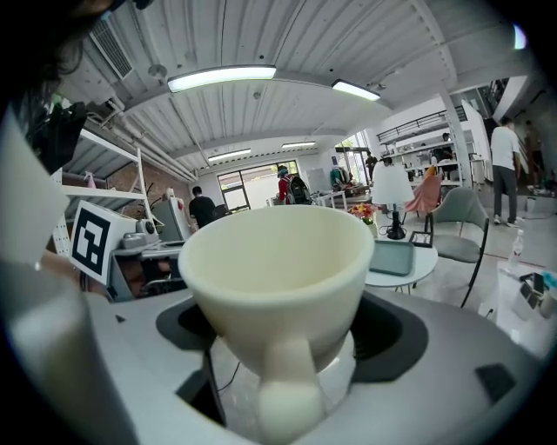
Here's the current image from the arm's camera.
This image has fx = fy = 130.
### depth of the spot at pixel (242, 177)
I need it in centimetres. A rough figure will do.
Estimated at 443 centimetres.

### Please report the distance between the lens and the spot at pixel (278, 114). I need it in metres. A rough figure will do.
Close to 2.46 metres.

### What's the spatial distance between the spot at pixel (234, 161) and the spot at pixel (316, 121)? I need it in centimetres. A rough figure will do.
Somewhere around 299 centimetres.

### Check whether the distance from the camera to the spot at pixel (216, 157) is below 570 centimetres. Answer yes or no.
yes

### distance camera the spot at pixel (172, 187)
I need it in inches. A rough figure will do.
115 inches.

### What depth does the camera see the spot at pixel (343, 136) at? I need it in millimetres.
Approximately 3945 millimetres.

